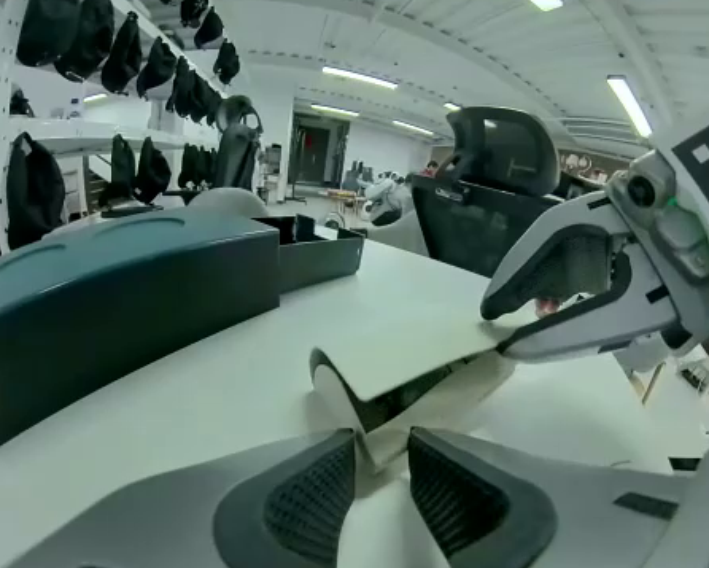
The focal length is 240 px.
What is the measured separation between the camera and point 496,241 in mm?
521

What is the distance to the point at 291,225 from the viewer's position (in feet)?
1.176

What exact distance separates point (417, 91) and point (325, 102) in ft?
5.412

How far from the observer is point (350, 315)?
0.220 meters

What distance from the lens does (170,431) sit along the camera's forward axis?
0.318ft

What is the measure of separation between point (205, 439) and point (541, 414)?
8.48 inches

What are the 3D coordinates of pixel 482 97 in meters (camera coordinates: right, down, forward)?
(2.188, -3.431, 3.454)

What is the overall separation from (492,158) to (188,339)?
25.00 inches

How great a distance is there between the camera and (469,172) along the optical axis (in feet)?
1.706

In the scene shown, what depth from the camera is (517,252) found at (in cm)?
14.4

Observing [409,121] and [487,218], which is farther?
[409,121]

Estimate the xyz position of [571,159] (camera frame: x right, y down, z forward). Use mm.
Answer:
(3647, -2277, 3010)

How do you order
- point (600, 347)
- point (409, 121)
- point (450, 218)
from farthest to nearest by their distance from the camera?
point (409, 121), point (450, 218), point (600, 347)

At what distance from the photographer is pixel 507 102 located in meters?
3.225

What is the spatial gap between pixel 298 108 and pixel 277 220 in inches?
190.75

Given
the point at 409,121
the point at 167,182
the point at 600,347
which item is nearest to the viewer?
the point at 600,347

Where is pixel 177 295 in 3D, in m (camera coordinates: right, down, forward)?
(-0.113, 0.005, 0.137)

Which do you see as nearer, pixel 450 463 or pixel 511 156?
pixel 450 463

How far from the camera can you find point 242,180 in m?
1.256

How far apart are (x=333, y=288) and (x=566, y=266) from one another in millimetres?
216

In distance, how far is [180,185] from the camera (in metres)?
1.234

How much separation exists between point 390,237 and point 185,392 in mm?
1305

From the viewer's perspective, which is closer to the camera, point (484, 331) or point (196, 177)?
point (484, 331)
